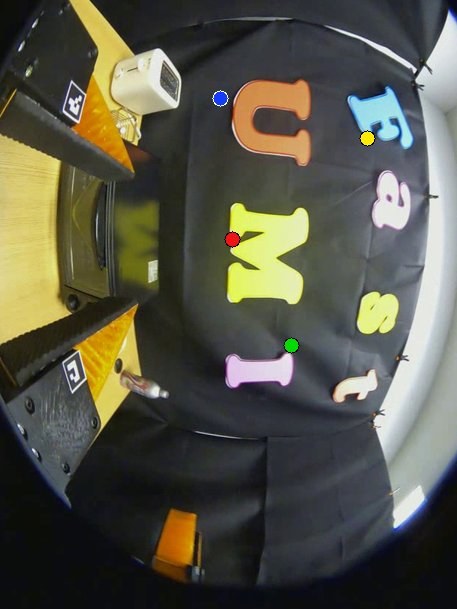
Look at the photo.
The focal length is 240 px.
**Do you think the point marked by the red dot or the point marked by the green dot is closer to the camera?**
The point marked by the red dot.

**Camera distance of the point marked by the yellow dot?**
20.6 inches.

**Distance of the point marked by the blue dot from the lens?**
20.3 inches.

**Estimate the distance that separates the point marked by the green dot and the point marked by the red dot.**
18.3 inches.

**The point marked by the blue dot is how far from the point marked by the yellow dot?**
23.3 inches.

